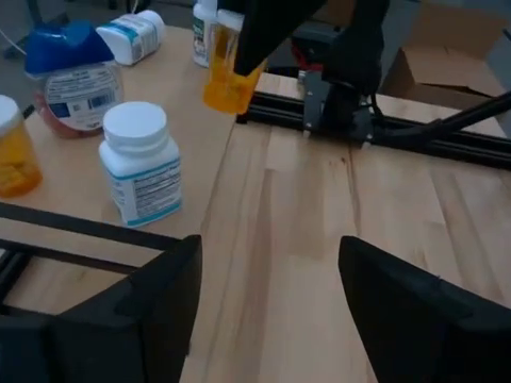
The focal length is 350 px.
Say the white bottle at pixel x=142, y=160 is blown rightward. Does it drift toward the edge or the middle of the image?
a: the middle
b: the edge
a
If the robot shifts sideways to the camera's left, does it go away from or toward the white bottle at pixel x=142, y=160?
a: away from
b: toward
b
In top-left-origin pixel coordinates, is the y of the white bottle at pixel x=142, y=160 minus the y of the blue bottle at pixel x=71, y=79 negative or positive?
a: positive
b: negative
a
